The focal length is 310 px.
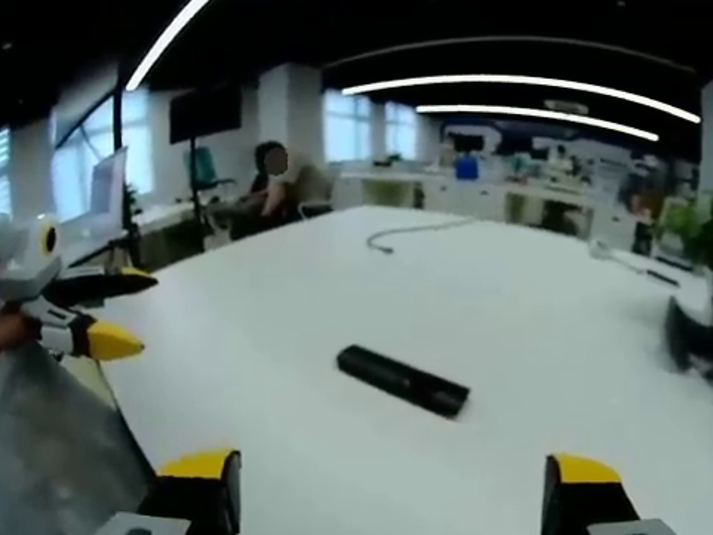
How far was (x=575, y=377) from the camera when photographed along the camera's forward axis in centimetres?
28.5

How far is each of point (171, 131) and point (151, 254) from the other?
2.998 ft

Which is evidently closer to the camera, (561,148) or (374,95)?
(561,148)

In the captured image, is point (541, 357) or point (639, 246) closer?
point (541, 357)

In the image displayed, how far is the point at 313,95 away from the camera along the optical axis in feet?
12.17

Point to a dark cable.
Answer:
(383, 233)

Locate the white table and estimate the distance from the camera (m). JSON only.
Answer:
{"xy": [535, 308], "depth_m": 0.446}

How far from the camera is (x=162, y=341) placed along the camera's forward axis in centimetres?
40.7

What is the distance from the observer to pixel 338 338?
402 mm

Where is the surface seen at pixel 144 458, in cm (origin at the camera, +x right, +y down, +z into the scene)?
(-21.2, 17.2, 20.9)

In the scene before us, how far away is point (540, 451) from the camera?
0.20 m

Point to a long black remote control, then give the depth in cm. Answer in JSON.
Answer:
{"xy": [402, 380], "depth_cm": 29.8}

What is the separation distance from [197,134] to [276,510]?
84.10 inches

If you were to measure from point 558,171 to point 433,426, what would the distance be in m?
4.38

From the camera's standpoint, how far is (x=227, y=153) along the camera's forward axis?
3685mm

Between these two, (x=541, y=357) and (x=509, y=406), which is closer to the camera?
(x=509, y=406)

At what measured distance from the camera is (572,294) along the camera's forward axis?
19.37 inches

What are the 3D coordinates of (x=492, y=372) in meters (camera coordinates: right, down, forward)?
(0.153, 0.117, 0.315)

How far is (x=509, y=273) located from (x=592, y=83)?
15.507 feet

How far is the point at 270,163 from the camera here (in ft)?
7.58
